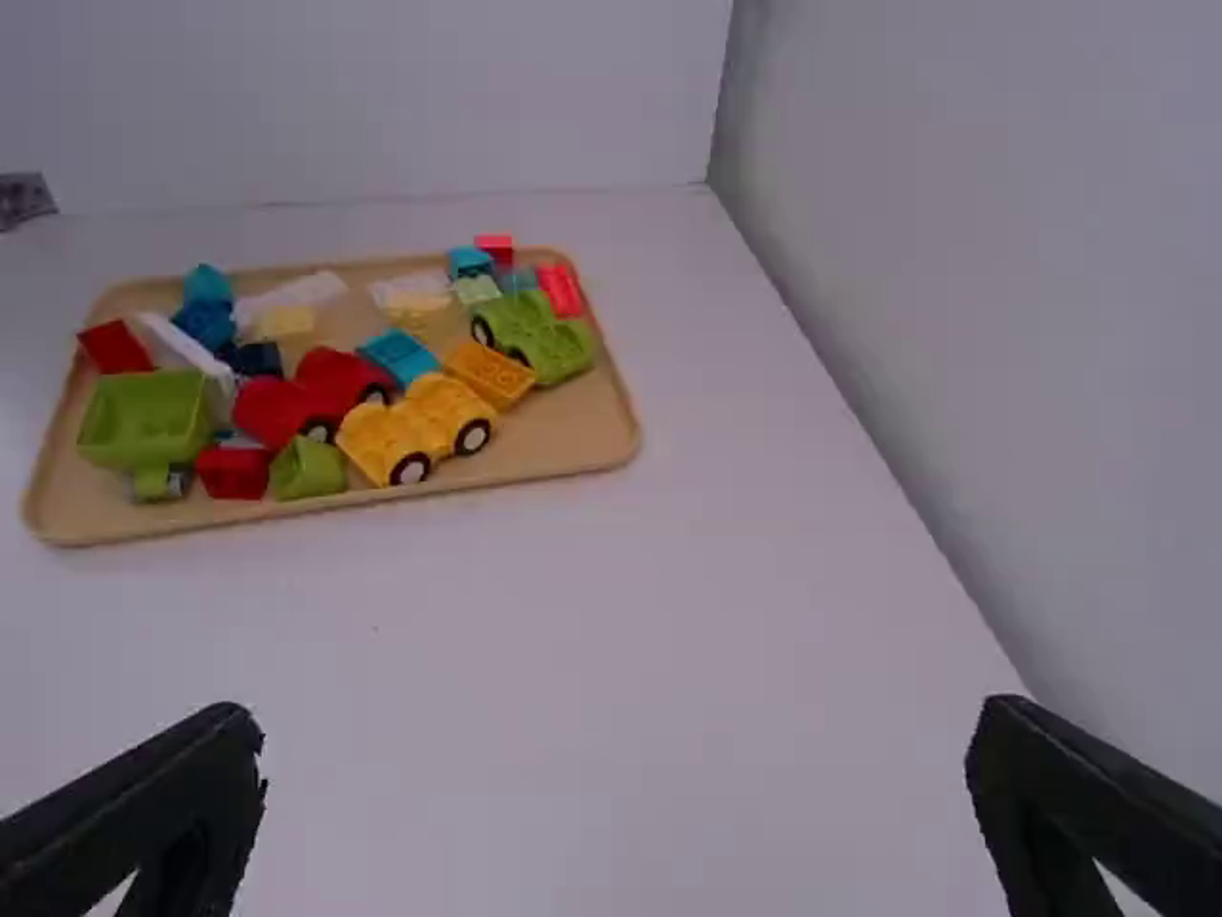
Operator: If a cloth is pulled across the picture starting from the left edge, which gets covered first: the green car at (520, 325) or the green block at (308, 469)?
[A] the green car [B] the green block
Robot: B
Operator: Which of the green block at (308, 469) or the green car leaves more empty space between itself and the bottom of the image?
[A] the green car [B] the green block
Robot: A
Operator: Starting at the middle of the photo, does the path to the blue block at (396, 352) head away from or towards the left border?
[A] away from [B] towards
Robot: B
Operator: Which of the green car or the green block at (308, 469) could be slid left, as the camera sees it, without getting any closer to the other?
[A] the green block [B] the green car
Robot: A
